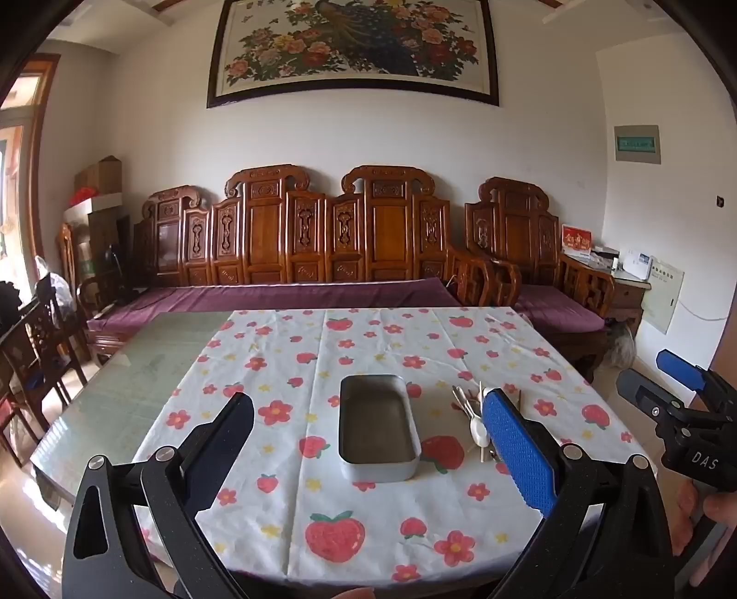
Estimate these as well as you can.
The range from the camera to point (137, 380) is 0.541 meters.
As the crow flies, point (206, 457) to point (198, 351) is 0.751 meters.
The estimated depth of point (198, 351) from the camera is 0.686 meters.
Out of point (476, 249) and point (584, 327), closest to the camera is point (584, 327).
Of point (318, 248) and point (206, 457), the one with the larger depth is point (318, 248).
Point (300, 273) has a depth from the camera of 1.548 meters.
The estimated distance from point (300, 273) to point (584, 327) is 1.522 meters.
